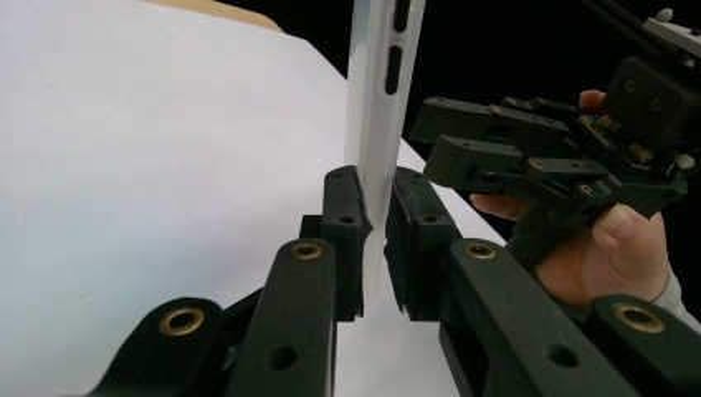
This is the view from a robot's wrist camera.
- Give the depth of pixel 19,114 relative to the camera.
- approximately 219 millimeters
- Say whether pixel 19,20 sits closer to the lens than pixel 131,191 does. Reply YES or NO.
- NO
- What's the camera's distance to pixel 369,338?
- approximately 262 millimeters
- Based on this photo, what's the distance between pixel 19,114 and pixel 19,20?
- approximately 107 millimeters
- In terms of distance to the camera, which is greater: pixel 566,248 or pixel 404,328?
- pixel 404,328
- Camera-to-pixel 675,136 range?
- approximately 196 millimeters
